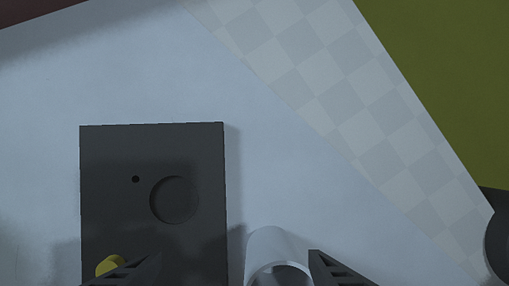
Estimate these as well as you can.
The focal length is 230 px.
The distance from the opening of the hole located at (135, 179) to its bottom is 5 millimeters.
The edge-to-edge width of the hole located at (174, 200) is 41 millimeters.
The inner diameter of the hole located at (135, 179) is 6 millimeters.
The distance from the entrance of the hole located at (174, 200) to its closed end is 3 millimeters.
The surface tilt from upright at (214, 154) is 90°.
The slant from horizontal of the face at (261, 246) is 88°.
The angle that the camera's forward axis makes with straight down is 3°.
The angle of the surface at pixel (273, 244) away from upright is 2°.
